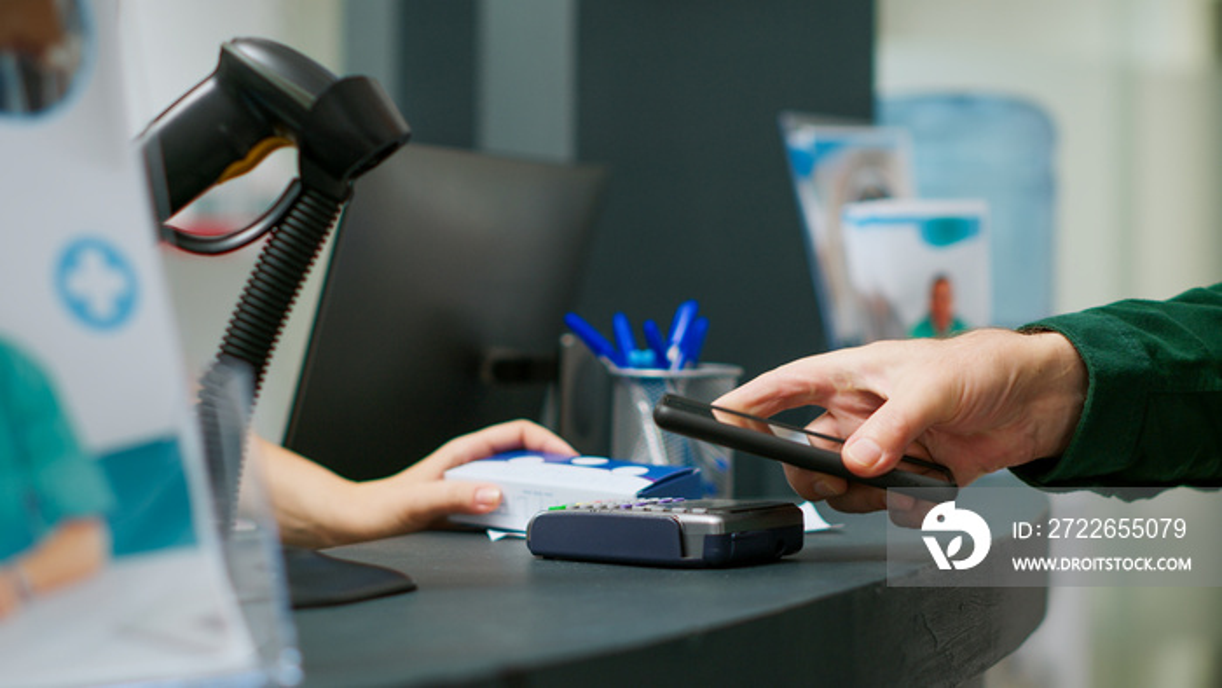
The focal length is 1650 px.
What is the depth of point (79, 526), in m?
0.553
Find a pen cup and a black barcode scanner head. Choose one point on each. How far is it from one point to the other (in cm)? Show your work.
Pen cup: pixel (665, 442), depth ≈ 104.0 cm
Black barcode scanner head: pixel (262, 126), depth ≈ 78.0 cm
Gap in the image plane ≈ 25.9 cm
Depth gap = 104.0 - 78.0 = 26.0 cm
Total distance = sqrt(gap in the image plane^2 + depth gap^2) = sqrt(25.9^2 + 26.0^2) = 36.7 cm
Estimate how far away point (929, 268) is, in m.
1.355
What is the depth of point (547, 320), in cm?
114.4
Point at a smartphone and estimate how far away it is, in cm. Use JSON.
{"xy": [796, 447], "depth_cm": 80.1}
